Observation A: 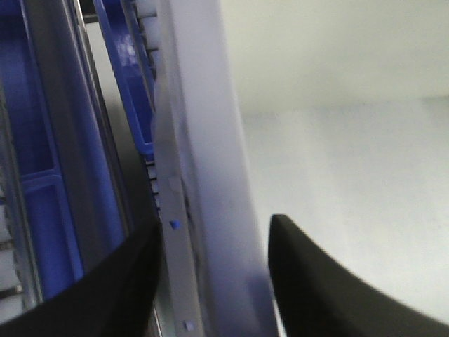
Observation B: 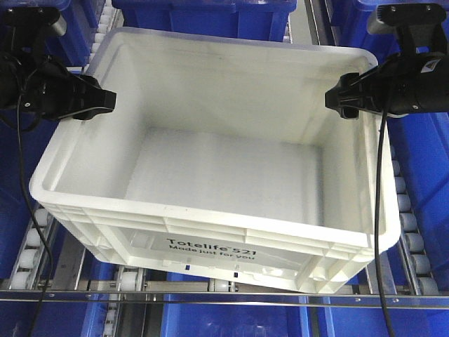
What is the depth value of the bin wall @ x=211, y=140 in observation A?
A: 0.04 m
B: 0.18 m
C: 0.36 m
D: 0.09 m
D

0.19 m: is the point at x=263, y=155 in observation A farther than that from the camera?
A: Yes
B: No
A

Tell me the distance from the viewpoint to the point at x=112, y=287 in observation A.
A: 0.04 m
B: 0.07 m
B

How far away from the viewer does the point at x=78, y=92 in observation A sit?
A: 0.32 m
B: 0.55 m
A

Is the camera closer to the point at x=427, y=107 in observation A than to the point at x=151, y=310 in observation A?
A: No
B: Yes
A

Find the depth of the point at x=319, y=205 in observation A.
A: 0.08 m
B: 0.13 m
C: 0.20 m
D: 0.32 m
D

